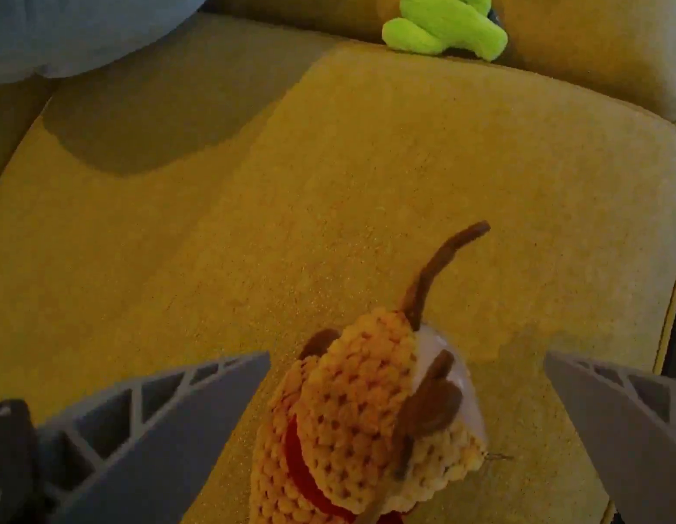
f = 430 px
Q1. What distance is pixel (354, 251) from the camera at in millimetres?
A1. Roughly 274 mm from the viewpoint.

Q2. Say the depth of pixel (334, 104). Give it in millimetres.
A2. That's 334 mm.

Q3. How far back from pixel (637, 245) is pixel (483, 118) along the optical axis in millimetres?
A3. Approximately 53 mm.

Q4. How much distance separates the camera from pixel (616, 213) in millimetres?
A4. Roughly 242 mm from the viewpoint.

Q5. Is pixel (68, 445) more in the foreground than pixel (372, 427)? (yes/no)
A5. yes

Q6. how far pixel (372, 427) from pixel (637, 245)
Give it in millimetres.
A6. Approximately 217 mm.

